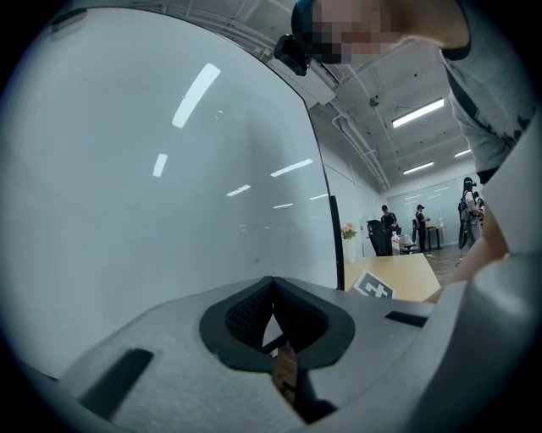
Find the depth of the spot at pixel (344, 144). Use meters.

2.726 meters.

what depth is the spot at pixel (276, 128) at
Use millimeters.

285 millimeters.

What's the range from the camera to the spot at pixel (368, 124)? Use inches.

95.9 inches.

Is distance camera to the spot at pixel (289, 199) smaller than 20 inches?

Yes.

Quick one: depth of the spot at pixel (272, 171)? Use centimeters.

23.8 centimeters.

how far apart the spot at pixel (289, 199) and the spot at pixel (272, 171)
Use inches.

2.6 inches.

